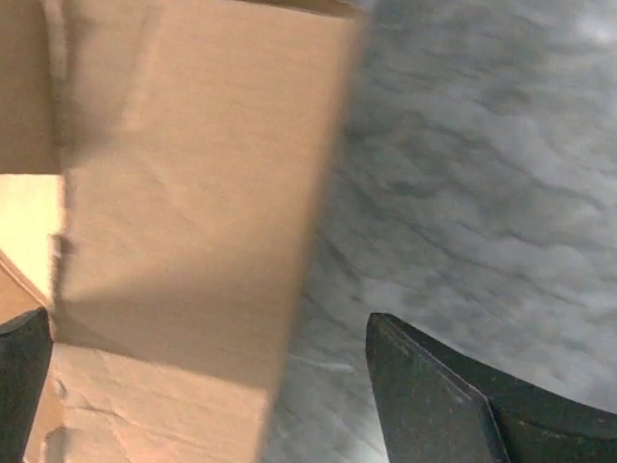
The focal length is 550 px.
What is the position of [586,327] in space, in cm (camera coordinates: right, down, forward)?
(6.5, 2.3, 13.9)

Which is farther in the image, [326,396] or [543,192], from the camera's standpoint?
[326,396]

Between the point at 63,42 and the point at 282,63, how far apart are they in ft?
0.15

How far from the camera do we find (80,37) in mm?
108

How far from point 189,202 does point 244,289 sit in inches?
0.97

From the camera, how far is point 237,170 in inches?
4.65

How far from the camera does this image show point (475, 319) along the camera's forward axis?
0.15 meters

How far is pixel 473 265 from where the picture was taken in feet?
0.50

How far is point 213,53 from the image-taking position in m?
0.11

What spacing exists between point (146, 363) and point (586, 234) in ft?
0.36

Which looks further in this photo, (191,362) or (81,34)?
(191,362)

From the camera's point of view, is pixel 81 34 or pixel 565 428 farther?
pixel 81 34

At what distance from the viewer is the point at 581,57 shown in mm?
131

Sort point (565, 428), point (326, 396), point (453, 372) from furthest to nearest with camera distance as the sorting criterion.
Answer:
point (326, 396) > point (453, 372) > point (565, 428)

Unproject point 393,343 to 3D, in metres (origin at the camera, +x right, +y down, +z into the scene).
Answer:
(0.019, 0.025, 0.126)

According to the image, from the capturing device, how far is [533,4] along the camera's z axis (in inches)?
5.28

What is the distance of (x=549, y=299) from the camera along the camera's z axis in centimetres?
14.3

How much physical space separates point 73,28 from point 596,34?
4.35 inches

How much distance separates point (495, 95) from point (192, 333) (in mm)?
95

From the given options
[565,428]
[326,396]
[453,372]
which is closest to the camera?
[565,428]

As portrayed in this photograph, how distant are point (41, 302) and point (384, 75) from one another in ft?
0.67

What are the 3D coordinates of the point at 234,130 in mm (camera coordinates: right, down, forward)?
(-16, -21, 115)

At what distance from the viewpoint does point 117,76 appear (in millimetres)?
111
